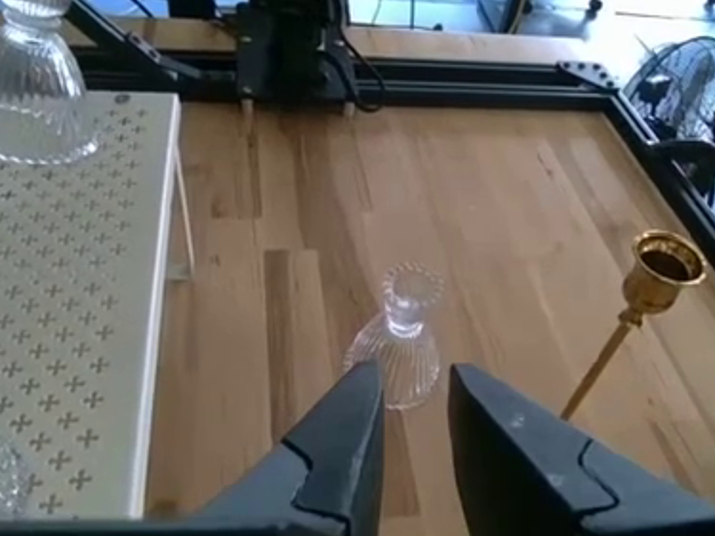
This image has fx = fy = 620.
camera range to pixel x=622, y=386: 46.1 centimetres
est. distance pixel x=622, y=386 to pixel x=220, y=84: 48.3 centimetres
pixel x=693, y=82 depth value: 166.0 centimetres
estimated depth of pixel x=483, y=163: 64.0 centimetres
more distant: pixel x=220, y=84 or pixel x=231, y=193: Pixel x=220, y=84
